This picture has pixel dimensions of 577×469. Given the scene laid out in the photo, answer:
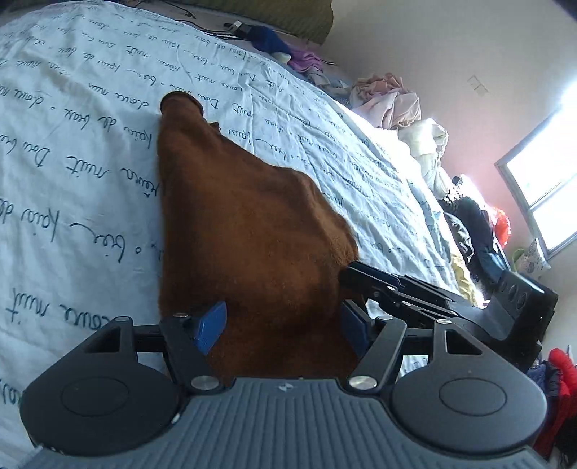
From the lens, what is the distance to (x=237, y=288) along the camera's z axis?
175 millimetres

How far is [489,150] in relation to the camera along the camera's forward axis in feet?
5.246

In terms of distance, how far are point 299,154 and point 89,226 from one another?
1.089 ft

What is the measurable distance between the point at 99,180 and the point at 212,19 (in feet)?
3.386

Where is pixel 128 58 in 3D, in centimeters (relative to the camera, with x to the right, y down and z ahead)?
(-23.5, -27.4, 28.2)

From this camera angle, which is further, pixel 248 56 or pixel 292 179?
pixel 248 56

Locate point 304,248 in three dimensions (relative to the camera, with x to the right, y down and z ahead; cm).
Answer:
(1.9, 0.7, 25.2)

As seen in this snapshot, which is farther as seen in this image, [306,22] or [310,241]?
[306,22]

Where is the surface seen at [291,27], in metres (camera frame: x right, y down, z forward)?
(0.047, -1.386, 1.334)

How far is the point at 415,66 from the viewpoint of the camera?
5.220ft

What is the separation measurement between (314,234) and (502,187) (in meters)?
2.303

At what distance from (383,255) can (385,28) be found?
2.154 meters

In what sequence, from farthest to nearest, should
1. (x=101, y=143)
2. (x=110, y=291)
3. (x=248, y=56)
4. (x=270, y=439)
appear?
(x=248, y=56) > (x=101, y=143) > (x=110, y=291) > (x=270, y=439)

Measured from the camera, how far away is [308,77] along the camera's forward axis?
2.961 feet

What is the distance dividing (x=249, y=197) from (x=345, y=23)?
2314 millimetres

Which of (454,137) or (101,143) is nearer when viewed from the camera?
(101,143)

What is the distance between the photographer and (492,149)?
5.182 ft

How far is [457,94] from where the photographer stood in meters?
1.535

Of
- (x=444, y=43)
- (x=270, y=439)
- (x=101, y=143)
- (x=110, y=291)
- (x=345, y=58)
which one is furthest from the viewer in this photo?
(x=345, y=58)

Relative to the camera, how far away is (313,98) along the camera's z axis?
0.567 meters

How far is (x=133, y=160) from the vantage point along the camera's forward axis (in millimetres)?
223

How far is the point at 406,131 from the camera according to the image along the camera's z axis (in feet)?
2.877

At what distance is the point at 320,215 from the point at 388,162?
426 millimetres
